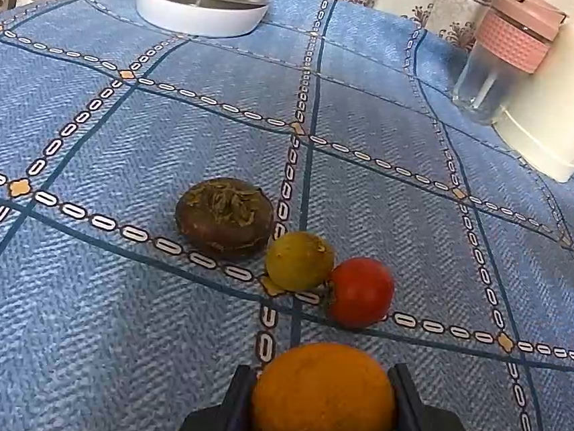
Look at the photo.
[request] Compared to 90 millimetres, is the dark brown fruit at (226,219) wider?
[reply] No
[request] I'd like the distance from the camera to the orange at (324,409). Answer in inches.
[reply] 3.7 inches
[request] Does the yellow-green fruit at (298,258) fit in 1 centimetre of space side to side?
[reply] No
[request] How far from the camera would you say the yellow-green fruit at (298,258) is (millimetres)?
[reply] 161 millimetres
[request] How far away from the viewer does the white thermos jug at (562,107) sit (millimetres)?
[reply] 392 millimetres
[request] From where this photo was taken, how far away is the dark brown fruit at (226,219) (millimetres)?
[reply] 163 millimetres
